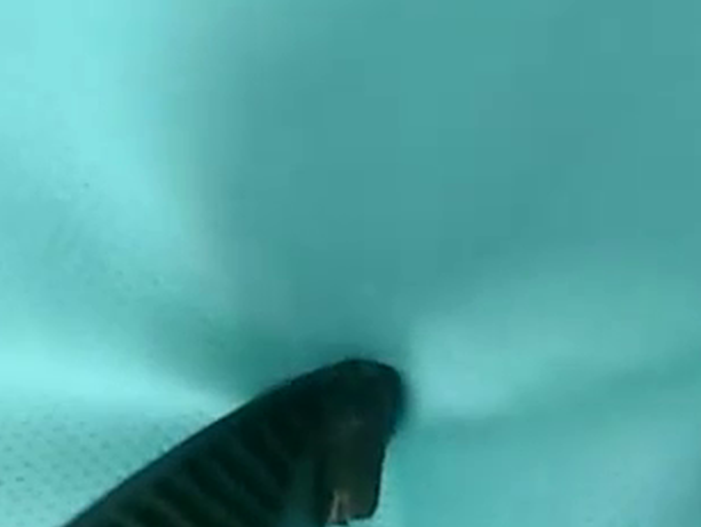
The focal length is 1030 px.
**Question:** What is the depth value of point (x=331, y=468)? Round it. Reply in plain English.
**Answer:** I'd say 12 cm.

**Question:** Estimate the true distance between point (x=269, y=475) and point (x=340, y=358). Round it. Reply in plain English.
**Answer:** Straight line: 2 cm.

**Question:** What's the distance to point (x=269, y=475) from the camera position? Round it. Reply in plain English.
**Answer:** Estimated at 11 cm.

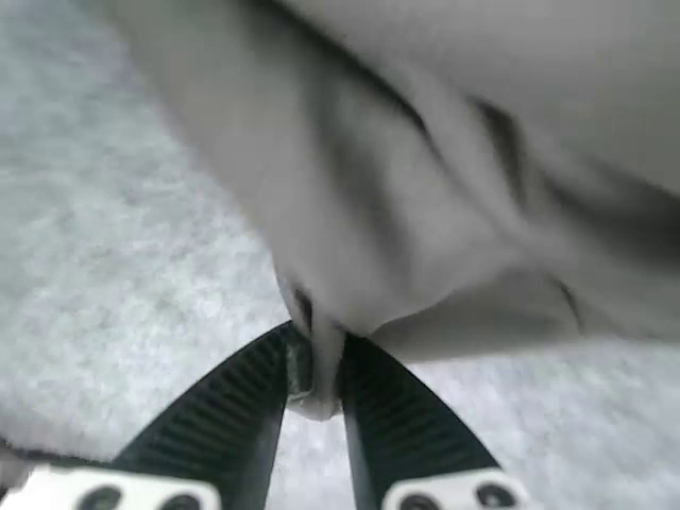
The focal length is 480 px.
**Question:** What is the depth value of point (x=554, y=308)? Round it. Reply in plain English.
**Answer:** I'd say 12 cm.

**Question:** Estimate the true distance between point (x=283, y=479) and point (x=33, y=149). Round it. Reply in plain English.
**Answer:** Straight line: 16 cm.

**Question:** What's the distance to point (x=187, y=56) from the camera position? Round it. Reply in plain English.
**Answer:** Estimated at 9 cm.

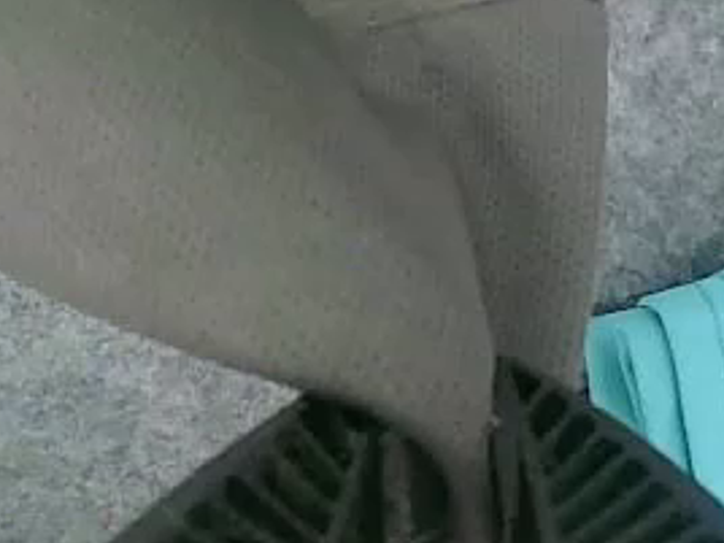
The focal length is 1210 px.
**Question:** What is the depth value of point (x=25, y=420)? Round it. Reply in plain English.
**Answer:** I'd say 28 cm.

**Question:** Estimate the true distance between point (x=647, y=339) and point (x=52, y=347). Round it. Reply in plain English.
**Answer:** Straight line: 13 cm.

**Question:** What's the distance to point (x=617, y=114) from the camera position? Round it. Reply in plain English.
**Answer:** Estimated at 27 cm.

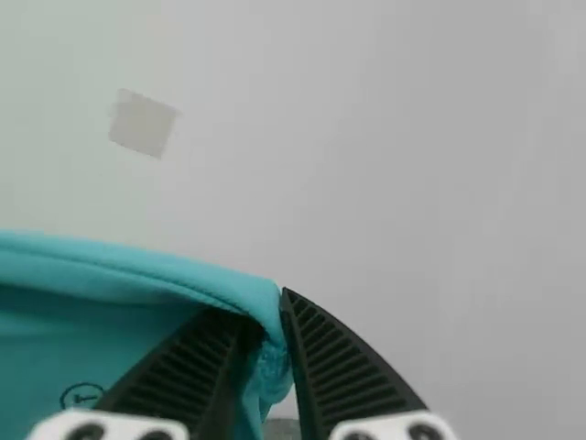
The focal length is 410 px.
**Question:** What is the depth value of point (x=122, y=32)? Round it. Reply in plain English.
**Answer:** I'd say 45 cm.

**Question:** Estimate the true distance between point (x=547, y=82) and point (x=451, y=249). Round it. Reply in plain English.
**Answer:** Straight line: 27 cm.

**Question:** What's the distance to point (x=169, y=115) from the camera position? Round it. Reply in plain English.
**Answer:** Estimated at 48 cm.

